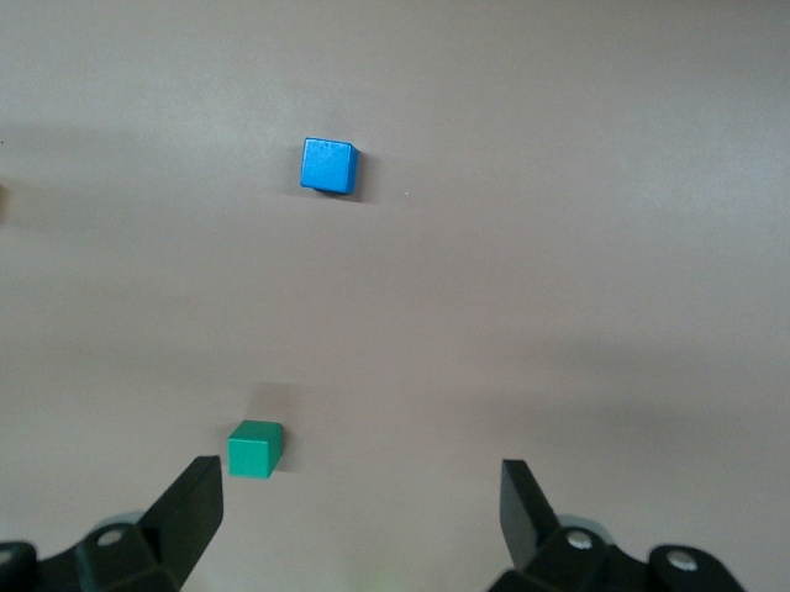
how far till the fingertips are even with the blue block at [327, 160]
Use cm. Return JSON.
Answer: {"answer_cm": 34.5}
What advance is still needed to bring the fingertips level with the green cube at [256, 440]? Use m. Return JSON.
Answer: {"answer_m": 0.376}
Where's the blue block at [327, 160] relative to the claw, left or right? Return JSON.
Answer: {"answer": "left"}
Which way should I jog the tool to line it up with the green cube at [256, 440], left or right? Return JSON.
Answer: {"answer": "left"}
